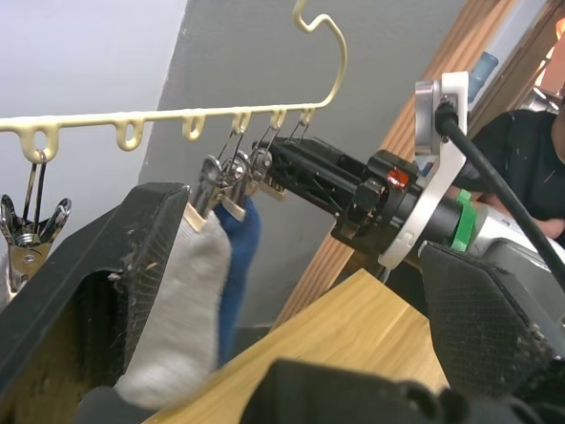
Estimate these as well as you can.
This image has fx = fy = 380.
Input: Checking: how far is pixel column 221, row 380 from my camera right now?
Output: Around 385 mm.
Input: How far from pixel column 221, row 380 is pixel column 331, row 351?
Output: 131 mm
Input: What is the distance between the camera and pixel column 521, row 324?
Output: Its depth is about 66 mm.
Input: What's the distance between pixel column 477, row 286 and pixel column 521, row 324?
Output: 14 mm or so.
Input: is pixel column 487, row 335 closer than 100 mm to the camera
True or false?
Output: True.
Input: camera to pixel column 477, row 286 distance pls
Output: Around 79 mm.
